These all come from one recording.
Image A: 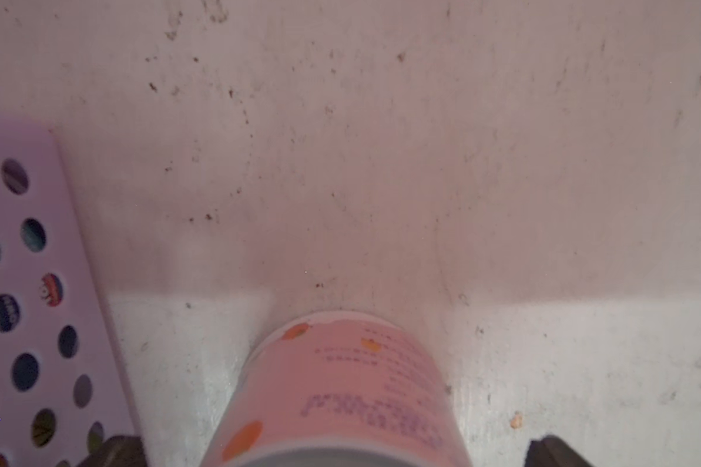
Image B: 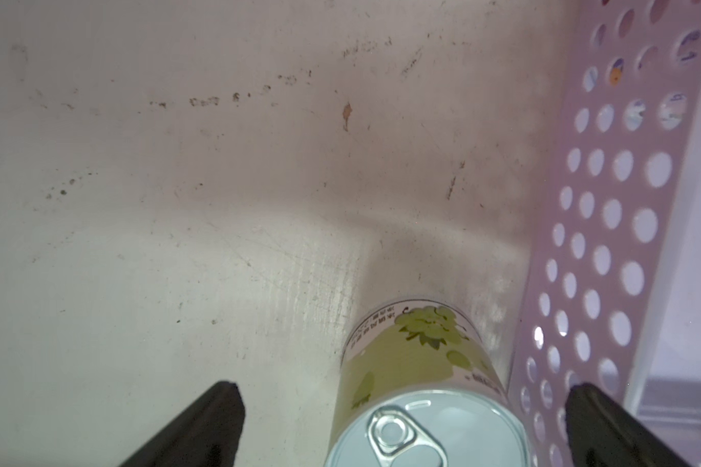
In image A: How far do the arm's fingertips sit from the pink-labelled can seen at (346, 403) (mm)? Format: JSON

{"value_mm": 21}

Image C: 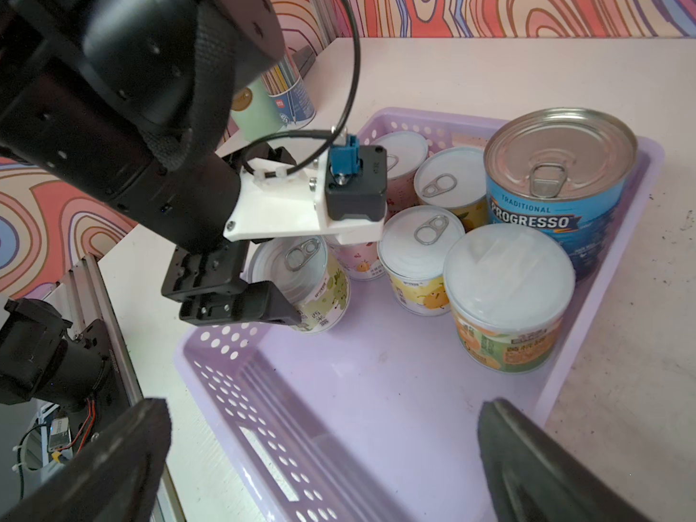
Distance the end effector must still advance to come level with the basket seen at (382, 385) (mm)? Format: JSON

{"value_mm": 138}

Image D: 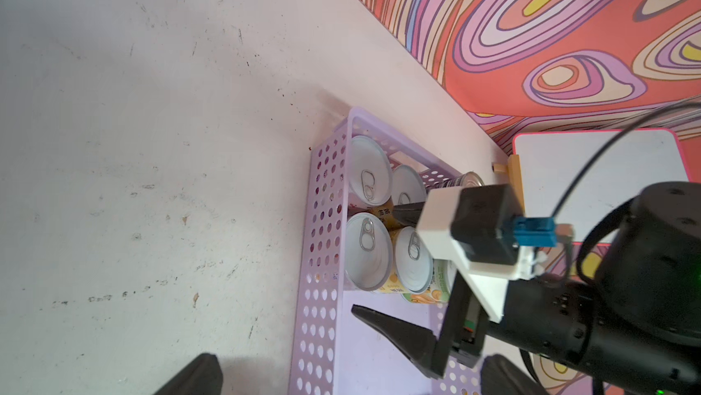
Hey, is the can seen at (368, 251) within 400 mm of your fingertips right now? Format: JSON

{"value": true}

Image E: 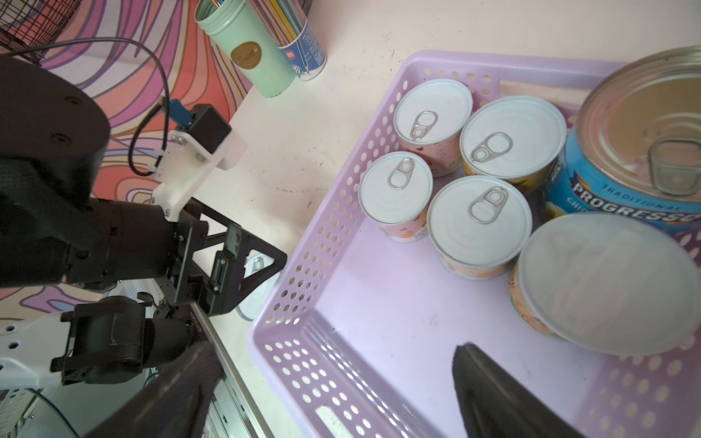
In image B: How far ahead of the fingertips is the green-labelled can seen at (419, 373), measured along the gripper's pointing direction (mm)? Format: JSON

{"value_mm": 18}

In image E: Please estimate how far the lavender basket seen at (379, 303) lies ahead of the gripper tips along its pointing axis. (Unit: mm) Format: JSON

{"value_mm": 148}

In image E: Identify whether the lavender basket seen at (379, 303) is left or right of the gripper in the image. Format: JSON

{"value": "right"}

